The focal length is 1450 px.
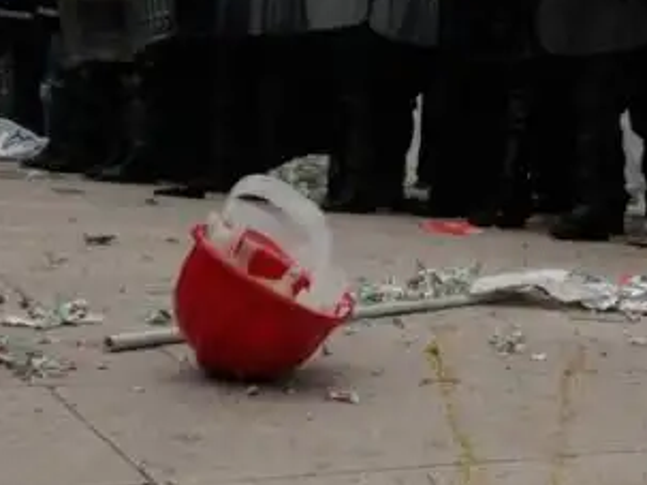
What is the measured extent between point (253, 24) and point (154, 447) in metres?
6.48

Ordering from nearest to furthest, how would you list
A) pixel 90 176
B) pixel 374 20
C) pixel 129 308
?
pixel 129 308 < pixel 374 20 < pixel 90 176

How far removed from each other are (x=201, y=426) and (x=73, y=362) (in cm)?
77

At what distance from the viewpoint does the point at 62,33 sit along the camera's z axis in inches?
460

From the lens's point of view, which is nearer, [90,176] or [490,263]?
[490,263]

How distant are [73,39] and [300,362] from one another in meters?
7.95

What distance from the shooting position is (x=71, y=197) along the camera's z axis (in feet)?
31.3

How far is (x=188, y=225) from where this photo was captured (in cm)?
792

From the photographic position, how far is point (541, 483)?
3.12 meters

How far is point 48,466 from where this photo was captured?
9.95 feet

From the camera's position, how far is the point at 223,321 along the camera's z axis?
3.71m

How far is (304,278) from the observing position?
382cm

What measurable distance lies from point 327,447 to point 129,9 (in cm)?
774

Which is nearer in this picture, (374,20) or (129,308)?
(129,308)

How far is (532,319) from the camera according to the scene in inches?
199

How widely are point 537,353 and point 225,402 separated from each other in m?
1.24

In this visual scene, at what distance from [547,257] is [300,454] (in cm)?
386

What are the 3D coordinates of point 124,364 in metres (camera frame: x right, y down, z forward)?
(-0.55, 0.34, 4.09)

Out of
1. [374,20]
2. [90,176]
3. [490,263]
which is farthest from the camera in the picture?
[90,176]

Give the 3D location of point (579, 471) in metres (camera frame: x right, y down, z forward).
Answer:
(0.57, 0.51, 3.24)

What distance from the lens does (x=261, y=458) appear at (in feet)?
10.5

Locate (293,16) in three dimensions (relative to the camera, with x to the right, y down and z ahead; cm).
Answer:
(-19, -142, 911)
